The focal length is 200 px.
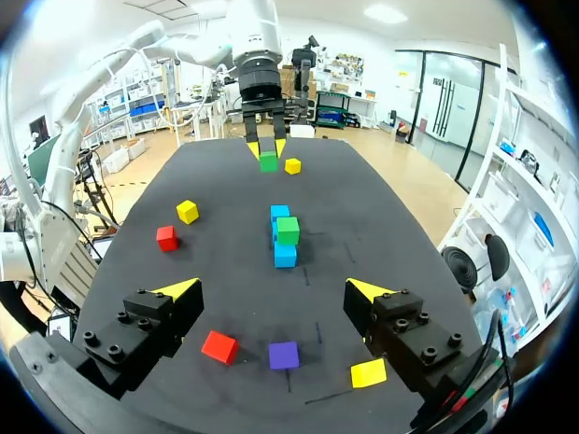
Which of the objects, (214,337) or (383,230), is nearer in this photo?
(214,337)

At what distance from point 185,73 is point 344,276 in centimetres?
463.9

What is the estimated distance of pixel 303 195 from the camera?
446 millimetres

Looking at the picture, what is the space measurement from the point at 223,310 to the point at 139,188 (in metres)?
2.241

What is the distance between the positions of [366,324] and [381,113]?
17.424ft

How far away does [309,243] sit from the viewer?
33.5cm

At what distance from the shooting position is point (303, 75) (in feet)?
6.626

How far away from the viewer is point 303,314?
237 mm

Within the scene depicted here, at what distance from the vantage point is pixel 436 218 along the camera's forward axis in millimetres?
1697

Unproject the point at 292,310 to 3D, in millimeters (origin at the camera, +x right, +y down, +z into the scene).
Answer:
(5, 123, 240)

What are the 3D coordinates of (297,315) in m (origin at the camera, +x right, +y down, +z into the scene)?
(0.011, 0.128, 0.235)

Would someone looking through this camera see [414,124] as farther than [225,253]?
Yes

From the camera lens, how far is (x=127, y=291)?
0.219m

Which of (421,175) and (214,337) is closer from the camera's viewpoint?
(214,337)

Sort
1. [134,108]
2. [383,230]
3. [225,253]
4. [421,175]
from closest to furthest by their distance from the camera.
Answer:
[225,253]
[383,230]
[421,175]
[134,108]

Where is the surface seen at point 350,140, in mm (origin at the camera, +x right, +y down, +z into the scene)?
(1110, -1369, 3243)

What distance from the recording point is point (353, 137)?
337.8 centimetres

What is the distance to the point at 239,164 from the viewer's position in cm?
54.6

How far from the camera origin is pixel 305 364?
7.21 inches

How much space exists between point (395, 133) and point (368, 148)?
154.2 cm

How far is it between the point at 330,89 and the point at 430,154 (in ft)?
8.589

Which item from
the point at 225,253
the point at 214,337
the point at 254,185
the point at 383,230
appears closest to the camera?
the point at 214,337

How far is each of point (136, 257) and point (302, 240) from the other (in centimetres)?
30.6
